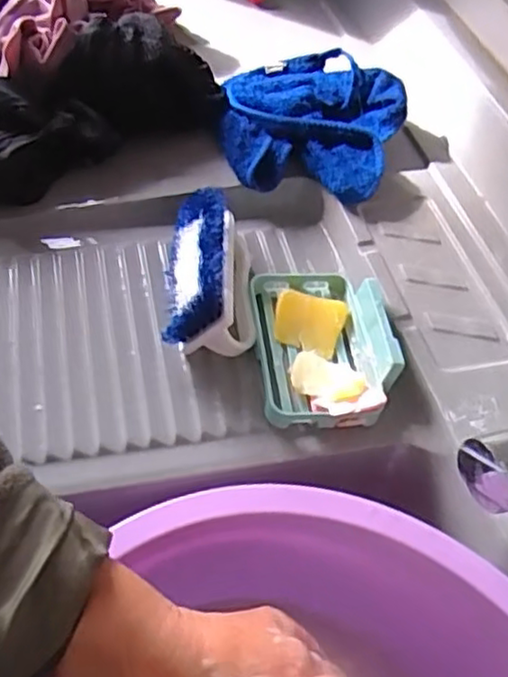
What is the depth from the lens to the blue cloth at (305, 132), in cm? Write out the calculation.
Opposite edges: (219, 122), (404, 121)
Real size across the line of sight ≈ 18.9 cm
Size in the image = sqrt((404 - 219)^2 + (122 - 121)^2) = 185 px
Focal length ≈ 670 px
Depth = focal length * real size / size in the image = 670 * 18.9 / 185 = 68.4 cm
